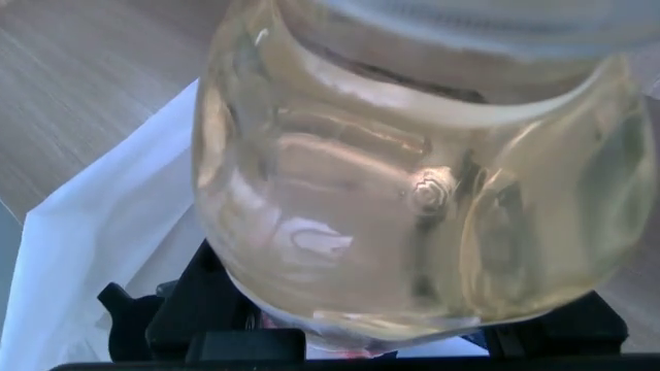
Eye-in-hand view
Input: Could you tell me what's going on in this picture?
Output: A rounded, see-through container with a pale amber tint is seen close up above black gripper parts, with a white sheet-like material and a wood-look surface behind it.
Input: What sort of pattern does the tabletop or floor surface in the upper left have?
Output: Wood grain
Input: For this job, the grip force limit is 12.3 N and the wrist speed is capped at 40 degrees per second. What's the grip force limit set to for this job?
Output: 12.3 N
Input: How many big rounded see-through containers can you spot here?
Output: One
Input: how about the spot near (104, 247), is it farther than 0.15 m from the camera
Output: yes
